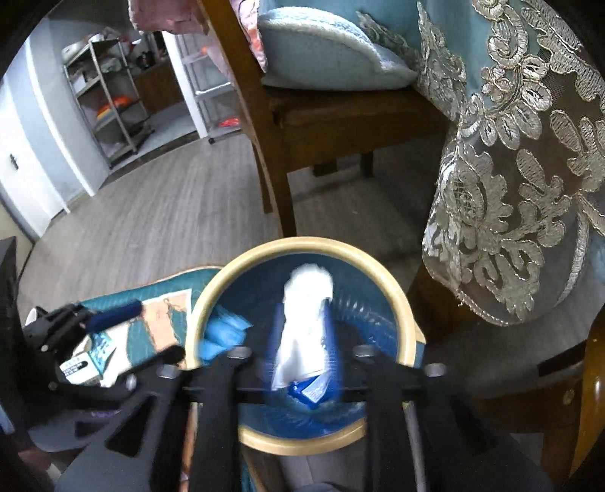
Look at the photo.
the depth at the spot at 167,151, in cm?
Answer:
~136.1 cm
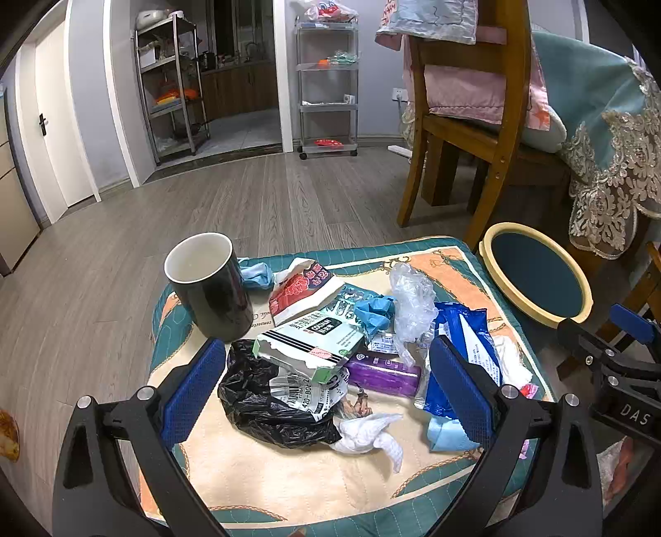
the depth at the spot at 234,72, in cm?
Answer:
~229.4 cm
